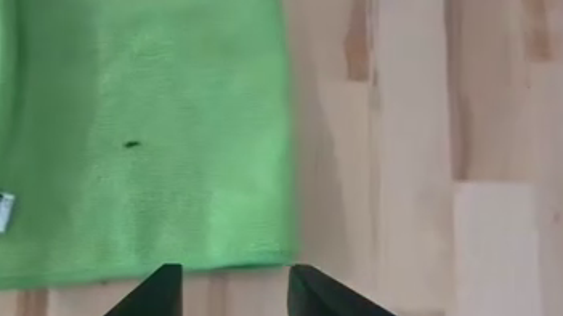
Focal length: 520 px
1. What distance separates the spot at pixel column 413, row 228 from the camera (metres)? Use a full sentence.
The camera sees the spot at pixel column 413, row 228 at a depth of 0.295 meters.
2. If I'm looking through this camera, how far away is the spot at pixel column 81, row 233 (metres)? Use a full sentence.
The estimated depth of the spot at pixel column 81, row 233 from the camera is 0.273 meters.
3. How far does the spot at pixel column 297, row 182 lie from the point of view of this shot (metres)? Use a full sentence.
The range from the camera to the spot at pixel column 297, row 182 is 0.294 meters.
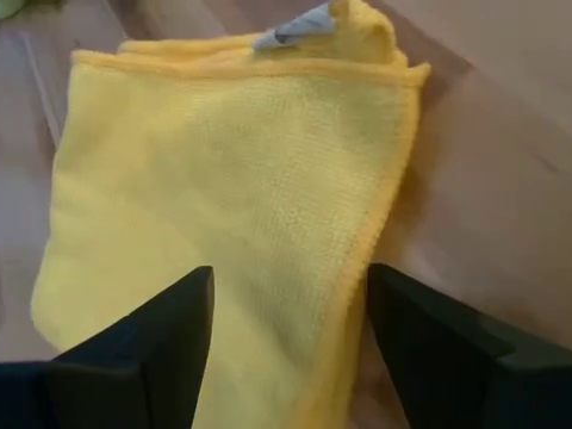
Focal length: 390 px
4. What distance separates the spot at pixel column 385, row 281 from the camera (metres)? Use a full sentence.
The camera sees the spot at pixel column 385, row 281 at a depth of 0.096 meters.
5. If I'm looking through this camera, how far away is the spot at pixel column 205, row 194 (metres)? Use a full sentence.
The estimated depth of the spot at pixel column 205, row 194 from the camera is 0.143 meters.
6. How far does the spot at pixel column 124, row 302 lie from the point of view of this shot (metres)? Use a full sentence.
The range from the camera to the spot at pixel column 124, row 302 is 0.160 meters.
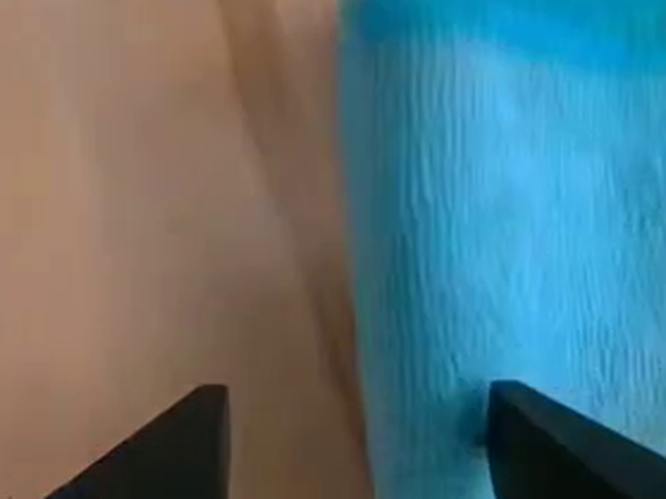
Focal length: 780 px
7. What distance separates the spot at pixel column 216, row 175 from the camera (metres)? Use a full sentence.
The camera sees the spot at pixel column 216, row 175 at a depth of 0.141 meters.
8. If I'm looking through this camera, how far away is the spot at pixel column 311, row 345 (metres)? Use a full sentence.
The estimated depth of the spot at pixel column 311, row 345 from the camera is 0.139 meters.
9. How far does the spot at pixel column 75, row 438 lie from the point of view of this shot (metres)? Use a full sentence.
The range from the camera to the spot at pixel column 75, row 438 is 0.135 meters.
